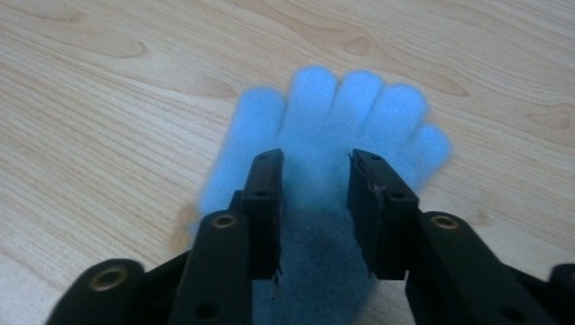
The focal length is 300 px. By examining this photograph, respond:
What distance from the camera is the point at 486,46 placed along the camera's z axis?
0.157 metres

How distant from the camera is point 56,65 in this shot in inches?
5.29

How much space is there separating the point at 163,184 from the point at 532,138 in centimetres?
16.2

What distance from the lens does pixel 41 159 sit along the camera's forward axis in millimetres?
115

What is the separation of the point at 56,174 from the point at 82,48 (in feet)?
0.214

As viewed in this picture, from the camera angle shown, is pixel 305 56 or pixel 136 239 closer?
pixel 136 239

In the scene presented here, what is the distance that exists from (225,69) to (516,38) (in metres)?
0.158

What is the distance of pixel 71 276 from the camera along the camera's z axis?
0.099 meters

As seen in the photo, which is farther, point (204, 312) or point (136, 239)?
point (136, 239)

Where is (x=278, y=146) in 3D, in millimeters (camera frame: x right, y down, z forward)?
(-3, -5, 100)

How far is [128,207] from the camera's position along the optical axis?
11.0 centimetres

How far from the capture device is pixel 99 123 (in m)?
0.123

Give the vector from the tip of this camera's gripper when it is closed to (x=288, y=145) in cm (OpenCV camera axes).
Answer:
(-0.8, -1.2, -1.2)

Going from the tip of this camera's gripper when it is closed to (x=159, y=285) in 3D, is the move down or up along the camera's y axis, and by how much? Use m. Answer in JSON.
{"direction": "down", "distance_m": 0.019}

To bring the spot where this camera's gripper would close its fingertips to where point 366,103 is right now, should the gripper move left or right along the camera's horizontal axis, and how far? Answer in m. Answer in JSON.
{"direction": "right", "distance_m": 0.021}

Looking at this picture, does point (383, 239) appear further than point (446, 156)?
No

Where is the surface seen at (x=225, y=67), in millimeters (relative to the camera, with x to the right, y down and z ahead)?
(-29, -45, 140)

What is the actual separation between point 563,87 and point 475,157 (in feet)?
0.232

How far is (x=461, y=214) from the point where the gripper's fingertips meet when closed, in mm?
62

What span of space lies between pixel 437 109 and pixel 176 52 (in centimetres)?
12.7

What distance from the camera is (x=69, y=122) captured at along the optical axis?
12.3 cm

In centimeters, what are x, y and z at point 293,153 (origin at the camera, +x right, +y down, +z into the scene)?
(0.2, -0.3, 10.0)

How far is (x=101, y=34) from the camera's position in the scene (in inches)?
5.65

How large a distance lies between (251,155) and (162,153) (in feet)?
0.147

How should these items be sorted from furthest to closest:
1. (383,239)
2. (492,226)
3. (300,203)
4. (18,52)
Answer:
(18,52)
(492,226)
(300,203)
(383,239)

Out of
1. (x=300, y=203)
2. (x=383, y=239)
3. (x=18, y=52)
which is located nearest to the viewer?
(x=383, y=239)

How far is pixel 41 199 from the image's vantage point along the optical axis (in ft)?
0.357
